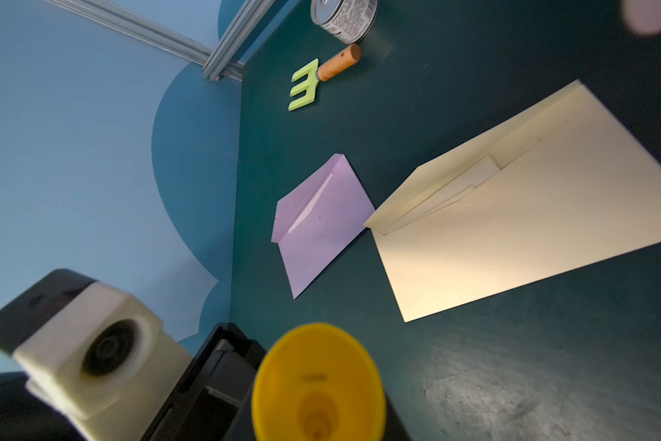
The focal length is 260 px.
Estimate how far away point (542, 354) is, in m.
0.205
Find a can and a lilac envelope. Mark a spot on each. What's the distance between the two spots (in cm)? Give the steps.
Can: at (345, 16), depth ≈ 34.9 cm
Lilac envelope: at (317, 227), depth ≈ 43.0 cm
Gap across the image ≈ 26.5 cm
Depth gap = 43.0 - 34.9 = 8.1 cm
Total distance = √(gap across the image² + depth gap²) = √(26.5² + 8.1²) = 27.7 cm
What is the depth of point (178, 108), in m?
0.654
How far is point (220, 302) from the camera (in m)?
0.678
